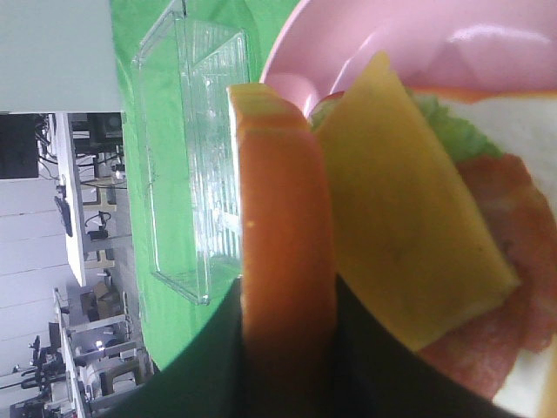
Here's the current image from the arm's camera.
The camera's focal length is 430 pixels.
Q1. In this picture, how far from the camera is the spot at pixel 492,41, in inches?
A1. The distance between the lens and the spot at pixel 492,41 is 5.3 inches.

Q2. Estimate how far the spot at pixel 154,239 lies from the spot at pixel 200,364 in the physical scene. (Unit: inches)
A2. The spot at pixel 200,364 and the spot at pixel 154,239 sit about 12.8 inches from each other.

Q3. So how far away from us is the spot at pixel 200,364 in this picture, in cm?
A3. The camera sees the spot at pixel 200,364 at a depth of 7.6 centimetres.

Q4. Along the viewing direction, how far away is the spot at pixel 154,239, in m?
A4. Relative to the camera, the spot at pixel 154,239 sits at a depth of 0.387 metres.

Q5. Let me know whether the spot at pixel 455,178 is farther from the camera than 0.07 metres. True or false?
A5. true

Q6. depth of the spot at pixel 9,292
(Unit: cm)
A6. The distance from the camera to the spot at pixel 9,292 is 481.5 centimetres.

